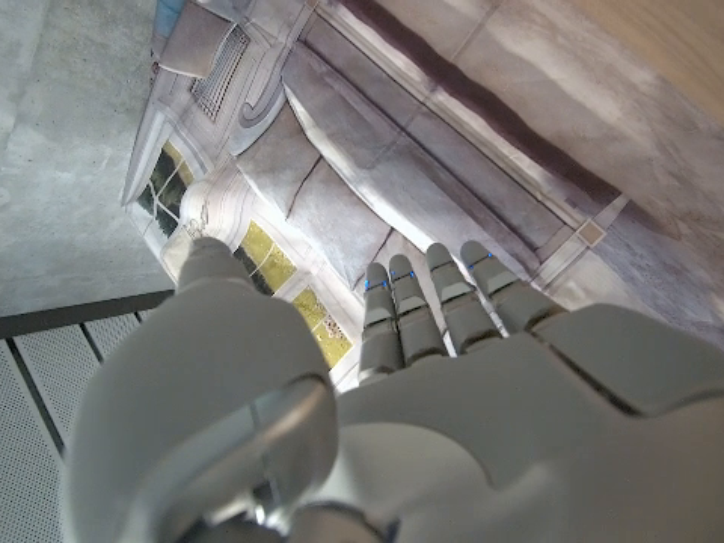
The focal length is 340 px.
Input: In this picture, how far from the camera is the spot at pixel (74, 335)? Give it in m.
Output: around 1.269 m
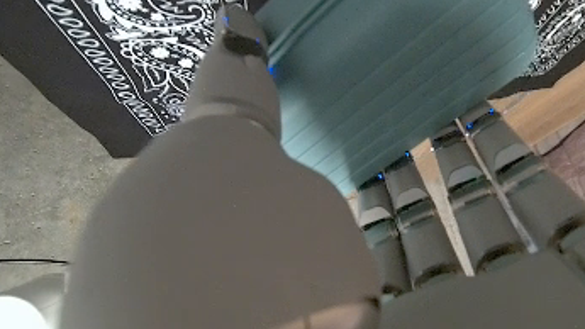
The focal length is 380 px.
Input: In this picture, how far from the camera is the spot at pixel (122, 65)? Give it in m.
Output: around 0.280 m
